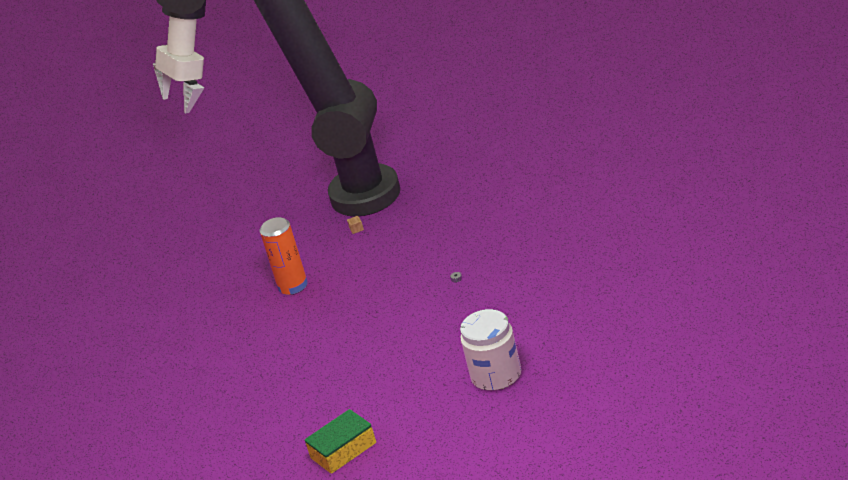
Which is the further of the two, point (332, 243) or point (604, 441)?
point (332, 243)

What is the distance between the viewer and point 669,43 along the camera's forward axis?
3443 mm

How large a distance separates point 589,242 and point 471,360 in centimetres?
40.3

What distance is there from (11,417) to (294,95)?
1014 millimetres

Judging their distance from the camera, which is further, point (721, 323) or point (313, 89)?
point (313, 89)

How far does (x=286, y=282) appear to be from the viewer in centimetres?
298.4

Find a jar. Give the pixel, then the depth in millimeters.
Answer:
[490, 350], 2629 millimeters

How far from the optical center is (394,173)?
10.474 ft

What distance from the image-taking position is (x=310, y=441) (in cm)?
261.1

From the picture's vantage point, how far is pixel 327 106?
3.061 meters

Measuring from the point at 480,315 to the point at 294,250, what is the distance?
43.8 centimetres

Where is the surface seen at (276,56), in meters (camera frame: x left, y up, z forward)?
(0.320, 0.398, 3.751)

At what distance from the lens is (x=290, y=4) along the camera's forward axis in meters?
2.962

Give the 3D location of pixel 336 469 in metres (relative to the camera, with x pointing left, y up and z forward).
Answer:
(0.132, -0.345, 2.602)

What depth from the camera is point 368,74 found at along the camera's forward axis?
3598mm

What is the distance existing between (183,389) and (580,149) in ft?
2.857

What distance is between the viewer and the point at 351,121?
10.013ft
